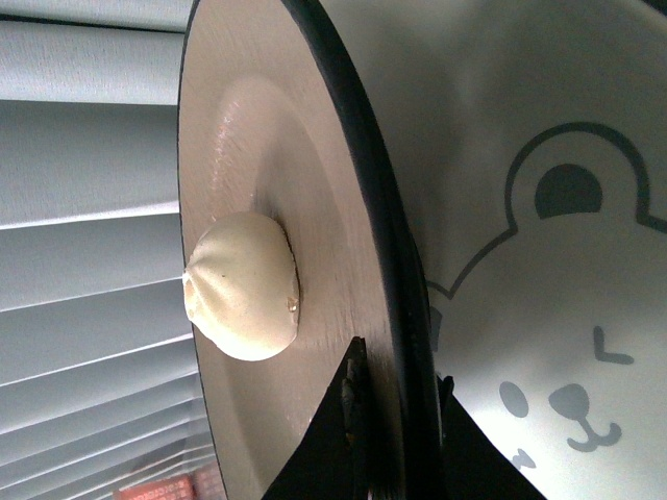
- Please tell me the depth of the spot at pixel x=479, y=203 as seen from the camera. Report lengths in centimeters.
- That's 11.8 cm.
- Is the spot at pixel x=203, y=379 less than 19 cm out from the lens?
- No.
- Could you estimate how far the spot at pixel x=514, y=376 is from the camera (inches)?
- Close to 4.6 in.
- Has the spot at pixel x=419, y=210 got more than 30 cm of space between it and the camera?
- No.
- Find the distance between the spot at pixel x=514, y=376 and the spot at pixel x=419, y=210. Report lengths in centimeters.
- About 5.8 cm apart.
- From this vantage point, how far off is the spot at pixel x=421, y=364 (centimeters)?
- Somewhere near 6.2 cm.
